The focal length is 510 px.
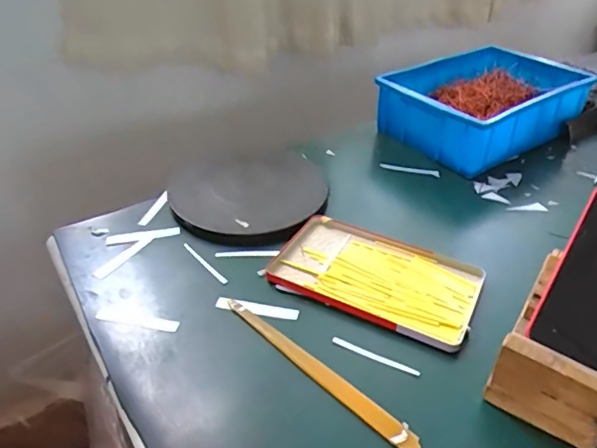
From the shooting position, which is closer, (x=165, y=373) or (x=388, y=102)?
(x=165, y=373)

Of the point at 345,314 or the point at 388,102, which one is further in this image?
the point at 388,102

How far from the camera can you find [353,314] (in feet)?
1.572

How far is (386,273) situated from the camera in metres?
0.518

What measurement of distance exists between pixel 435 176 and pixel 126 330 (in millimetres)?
439

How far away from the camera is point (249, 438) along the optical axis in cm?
37.9

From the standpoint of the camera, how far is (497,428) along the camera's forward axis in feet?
1.292

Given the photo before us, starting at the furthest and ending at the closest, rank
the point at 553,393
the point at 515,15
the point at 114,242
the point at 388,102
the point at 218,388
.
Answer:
1. the point at 515,15
2. the point at 388,102
3. the point at 114,242
4. the point at 218,388
5. the point at 553,393

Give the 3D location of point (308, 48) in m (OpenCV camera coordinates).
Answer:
(0.021, -0.361, 1.041)

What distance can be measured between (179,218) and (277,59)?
567mm

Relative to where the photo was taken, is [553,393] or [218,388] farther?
[218,388]

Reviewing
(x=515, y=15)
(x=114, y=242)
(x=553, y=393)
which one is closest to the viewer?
(x=553, y=393)

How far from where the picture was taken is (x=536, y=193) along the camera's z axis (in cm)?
64.5

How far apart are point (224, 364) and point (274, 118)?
809mm

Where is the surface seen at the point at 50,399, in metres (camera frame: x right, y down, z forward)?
(-0.447, 0.316, 0.925)

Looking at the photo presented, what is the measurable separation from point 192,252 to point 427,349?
263mm

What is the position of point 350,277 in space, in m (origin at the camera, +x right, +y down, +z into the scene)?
(0.053, 0.055, 0.516)

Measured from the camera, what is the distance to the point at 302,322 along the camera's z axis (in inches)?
18.68

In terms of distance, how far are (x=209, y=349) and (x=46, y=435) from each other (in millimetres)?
607

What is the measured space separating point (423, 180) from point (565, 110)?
0.820 ft

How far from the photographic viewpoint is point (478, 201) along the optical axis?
0.649 metres

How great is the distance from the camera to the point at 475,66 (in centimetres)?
83.2

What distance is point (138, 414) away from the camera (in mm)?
399
